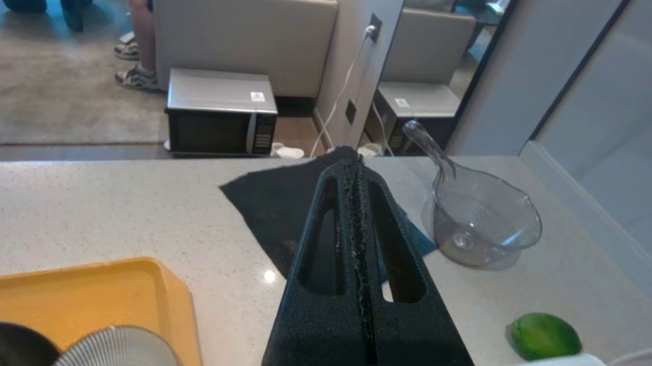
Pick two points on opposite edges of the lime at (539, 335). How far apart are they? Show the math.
Physical span ≈ 8.3 cm
Edges: (509, 340), (575, 330)
Apparent span = √((575 - 509)² + (340 - 330)²) = 67 px
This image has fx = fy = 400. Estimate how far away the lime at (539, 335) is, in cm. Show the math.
Distance from the camera = focal length × physical span / apparent span = 400 × 8.3 / 67 = 49.6 cm
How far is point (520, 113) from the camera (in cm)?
93.1
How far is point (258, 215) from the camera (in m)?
0.63
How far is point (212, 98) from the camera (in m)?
1.84
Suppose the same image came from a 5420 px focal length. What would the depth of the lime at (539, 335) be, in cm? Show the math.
Distance from the camera = focal length × physical span / apparent span = 5420 × 8.3 / 67 = 671.4 cm
